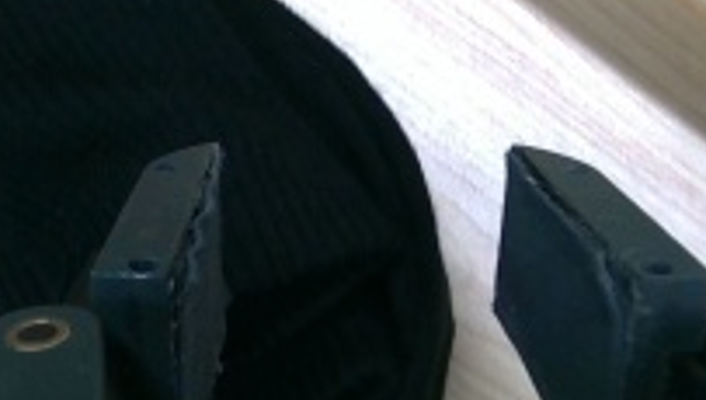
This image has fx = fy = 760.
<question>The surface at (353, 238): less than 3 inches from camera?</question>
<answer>No</answer>
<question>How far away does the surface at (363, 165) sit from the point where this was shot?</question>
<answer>~6.5 inches</answer>
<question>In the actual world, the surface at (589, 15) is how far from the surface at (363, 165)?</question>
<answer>~2.4 inches</answer>
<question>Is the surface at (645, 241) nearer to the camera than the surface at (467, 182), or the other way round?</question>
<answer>The surface at (645, 241)</answer>
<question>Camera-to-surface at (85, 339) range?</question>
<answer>~2.6 inches</answer>
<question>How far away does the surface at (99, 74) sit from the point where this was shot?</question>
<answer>~6.2 inches</answer>
